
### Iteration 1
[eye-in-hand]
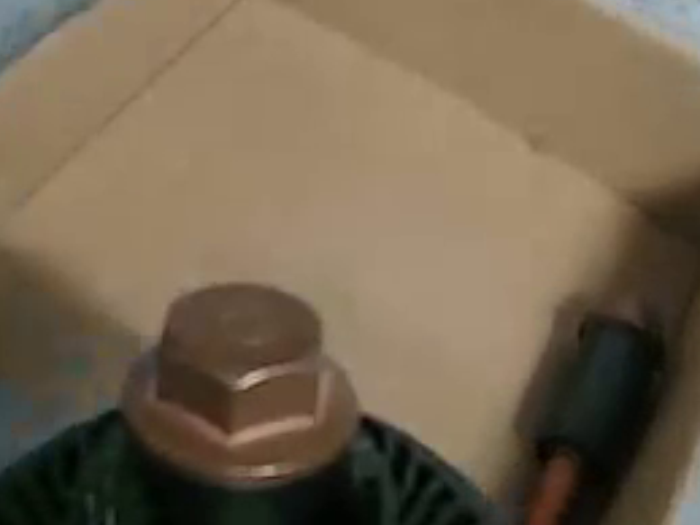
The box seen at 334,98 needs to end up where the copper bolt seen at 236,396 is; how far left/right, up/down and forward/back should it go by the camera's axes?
left: 1.4 cm / down: 4.6 cm / back: 22.6 cm

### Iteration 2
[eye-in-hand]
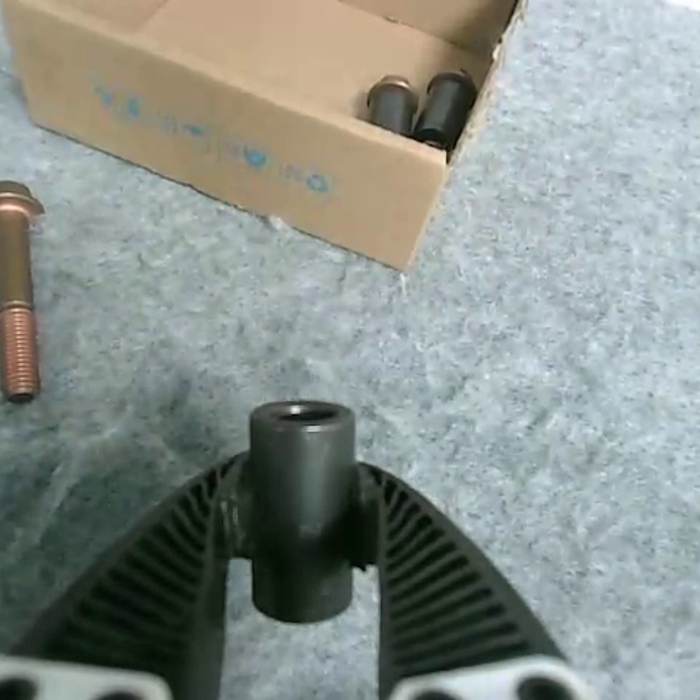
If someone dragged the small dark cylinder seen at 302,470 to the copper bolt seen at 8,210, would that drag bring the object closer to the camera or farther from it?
farther
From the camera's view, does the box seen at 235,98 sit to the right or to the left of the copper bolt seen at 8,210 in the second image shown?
right
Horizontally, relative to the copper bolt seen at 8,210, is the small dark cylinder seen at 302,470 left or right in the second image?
right
